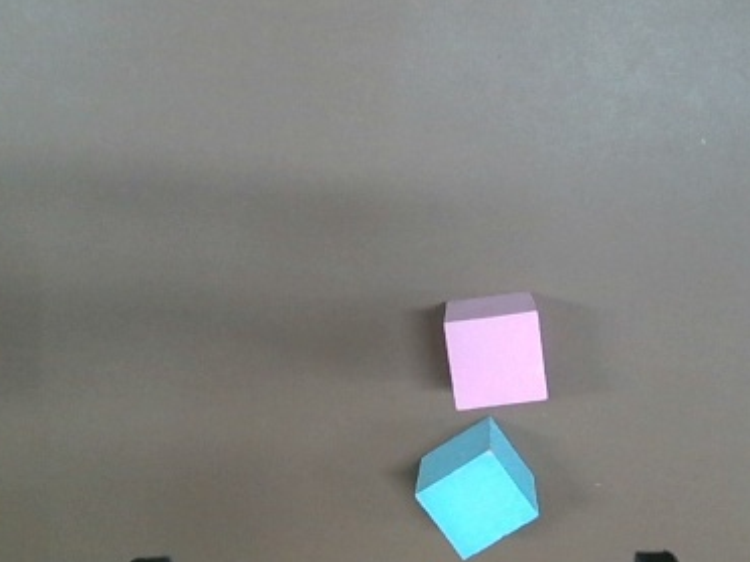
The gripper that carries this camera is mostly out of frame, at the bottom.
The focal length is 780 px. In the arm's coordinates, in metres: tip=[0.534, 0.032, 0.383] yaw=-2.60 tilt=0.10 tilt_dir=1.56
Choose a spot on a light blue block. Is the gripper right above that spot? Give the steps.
Light blue block: pixel (478, 494)
Going straight down, the gripper lands at: (465, 252)
Gap right in the picture ≈ 0.009 m
Gap up in the picture ≈ -0.154 m
Picture right, in the arm's axes = (cos(yaw), sin(yaw)) = (cos(-2.60), sin(-2.60)) = (-0.857, -0.516)
Picture up, in the arm's axes = (-sin(yaw), cos(yaw)) = (0.516, -0.857)
Move = gap right · picture right + gap up · picture up = 0.009 · (-0.857, -0.516) + (-0.154) · (0.516, -0.857) = (-0.087, 0.127) m
Target = tip + move = (0.534, 0.032) + (-0.087, 0.127) = (0.447, 0.159) m
Length of the move = √((-0.087)² + 0.127²) = 0.154 m
Lined up (within 0.02 m)? 0.154 ≥ 0.02, so no
